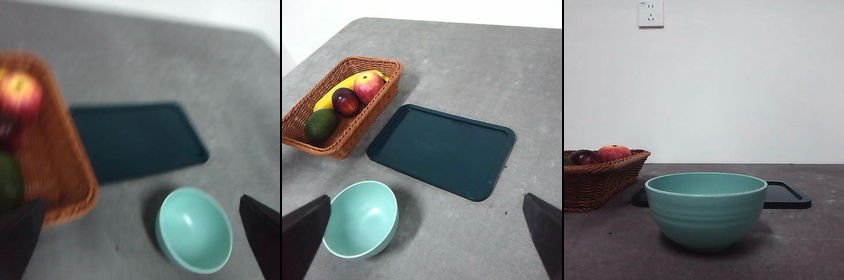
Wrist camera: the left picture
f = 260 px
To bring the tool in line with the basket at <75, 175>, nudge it left.
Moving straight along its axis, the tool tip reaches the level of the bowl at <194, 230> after 24.0 cm.
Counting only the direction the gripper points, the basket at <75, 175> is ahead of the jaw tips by 22.2 cm.
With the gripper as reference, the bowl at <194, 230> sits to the right.
